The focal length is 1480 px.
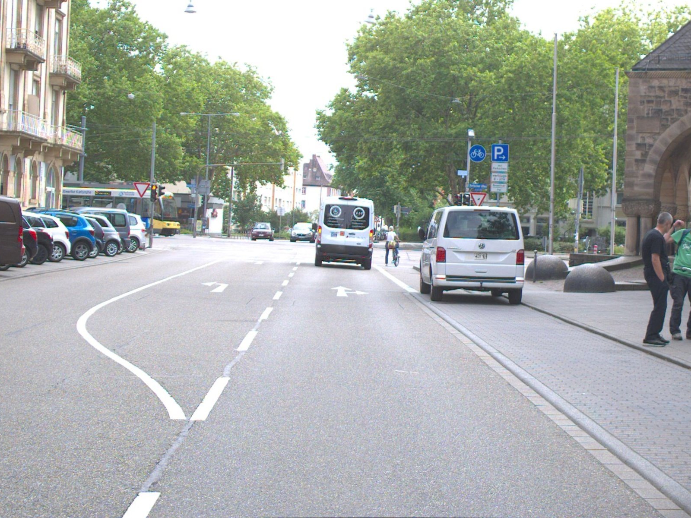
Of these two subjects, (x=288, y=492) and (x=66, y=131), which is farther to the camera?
(x=66, y=131)

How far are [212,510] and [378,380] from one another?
6540mm

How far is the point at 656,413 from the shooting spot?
12142mm

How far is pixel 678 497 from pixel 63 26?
6797 centimetres

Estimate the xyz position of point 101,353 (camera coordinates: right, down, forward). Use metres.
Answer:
(-2.66, 1.02, 16.22)

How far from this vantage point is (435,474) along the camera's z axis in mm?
8933

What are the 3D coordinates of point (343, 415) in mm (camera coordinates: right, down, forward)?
(-16, 1211, 11485)

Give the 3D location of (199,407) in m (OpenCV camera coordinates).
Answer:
(-1.16, 1.17, 11.76)

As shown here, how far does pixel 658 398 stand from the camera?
13.3 m

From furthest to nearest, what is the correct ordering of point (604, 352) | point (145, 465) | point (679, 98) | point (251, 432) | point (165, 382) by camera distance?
point (679, 98), point (604, 352), point (165, 382), point (251, 432), point (145, 465)

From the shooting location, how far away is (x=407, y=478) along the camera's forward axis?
29.0 feet

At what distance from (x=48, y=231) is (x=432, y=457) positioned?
31755 millimetres

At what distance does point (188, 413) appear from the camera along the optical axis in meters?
11.5

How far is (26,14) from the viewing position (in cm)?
6478

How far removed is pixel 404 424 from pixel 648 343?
881 cm

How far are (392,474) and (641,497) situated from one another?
1.49 metres

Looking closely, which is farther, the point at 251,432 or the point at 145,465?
the point at 251,432

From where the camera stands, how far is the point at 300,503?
796 cm

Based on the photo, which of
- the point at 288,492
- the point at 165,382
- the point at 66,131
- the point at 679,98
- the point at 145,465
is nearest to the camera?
the point at 288,492

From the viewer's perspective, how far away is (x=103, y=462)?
29.7 feet

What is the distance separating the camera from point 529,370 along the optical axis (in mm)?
15421

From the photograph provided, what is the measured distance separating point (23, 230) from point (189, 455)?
83.9ft

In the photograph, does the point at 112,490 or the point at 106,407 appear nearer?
the point at 112,490
